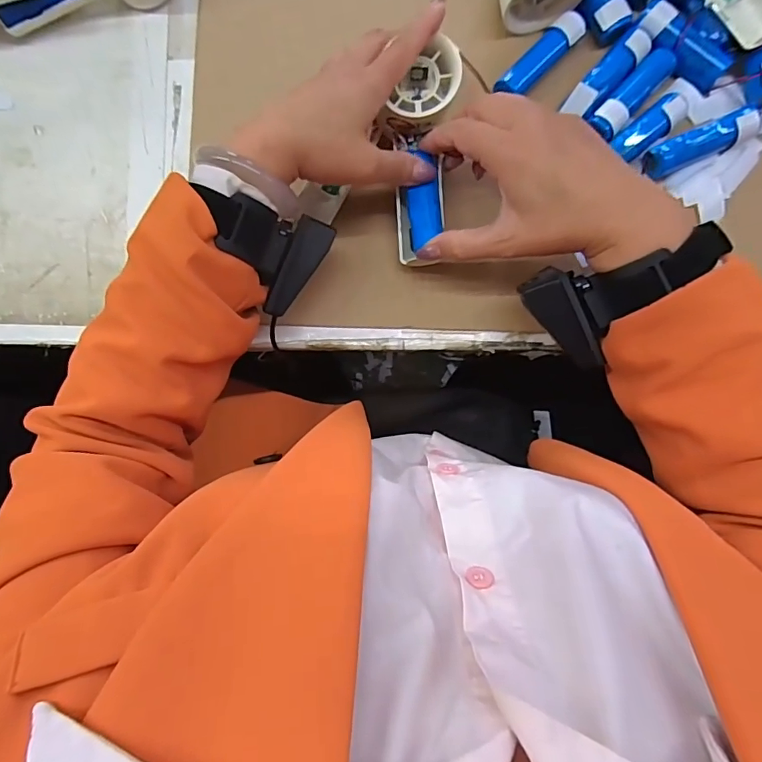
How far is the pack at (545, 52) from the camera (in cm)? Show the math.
Edges: (581, 14), (505, 92)
Real size ≈ 8.2 cm
Size in pixels = √((581 − 505)² + (92 − 14)²) = 109 px
Focal length ≈ 470 px
Depth = focal length × real size ÷ size in pixels = 470 × 8.2 ÷ 109 = 35.4 cm
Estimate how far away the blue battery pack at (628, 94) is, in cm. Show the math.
Edges: (673, 52), (597, 133)
Real size ≈ 8.1 cm
Size in pixels = √((673 − 597)² + (133 − 52)²) = 111 px
Depth = focal length × real size ÷ size in pixels = 470 × 8.1 ÷ 111 = 34.3 cm
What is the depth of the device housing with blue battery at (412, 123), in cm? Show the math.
Edges: (449, 37), (402, 265)
Real size ≈ 16.8 cm
Size in pixels = √((449 − 402)² + (265 − 37)²) = 233 px
Depth = focal length × real size ÷ size in pixels = 470 × 16.8 ÷ 233 = 33.9 cm
